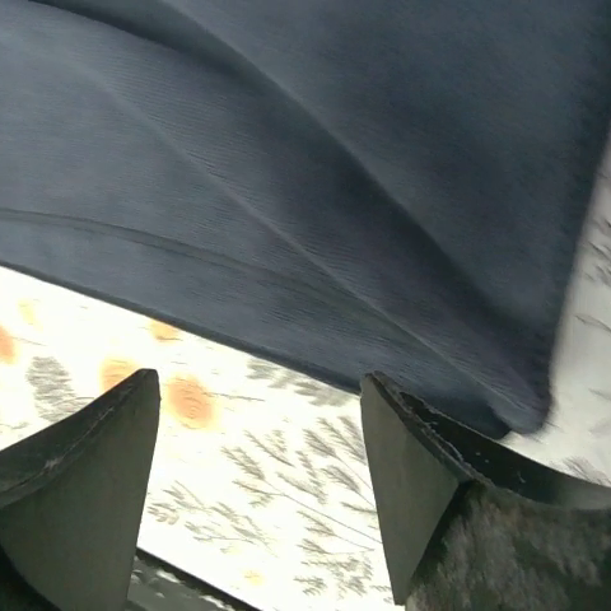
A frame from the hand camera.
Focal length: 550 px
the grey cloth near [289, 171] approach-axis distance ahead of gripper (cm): 7
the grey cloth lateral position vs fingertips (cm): right by 1
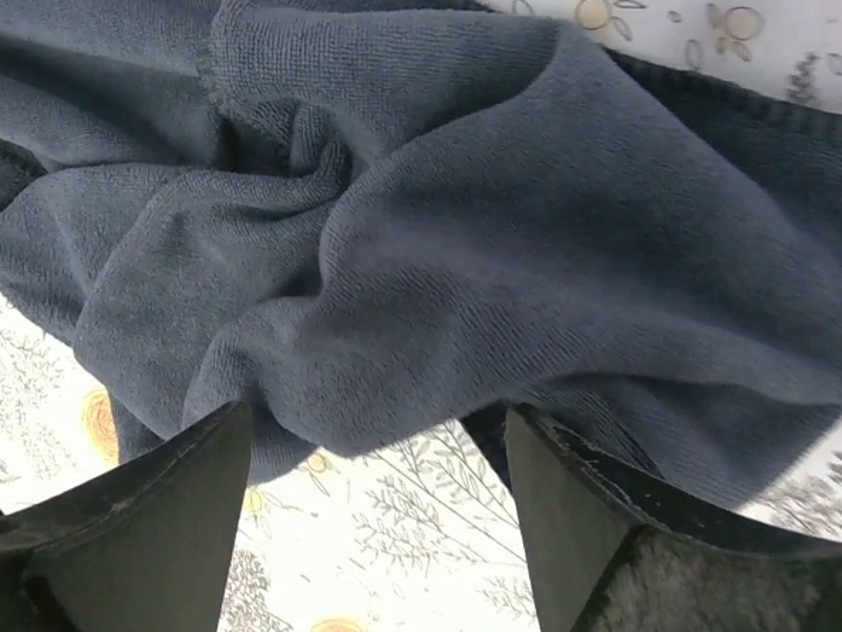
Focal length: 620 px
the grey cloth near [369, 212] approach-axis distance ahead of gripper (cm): 4
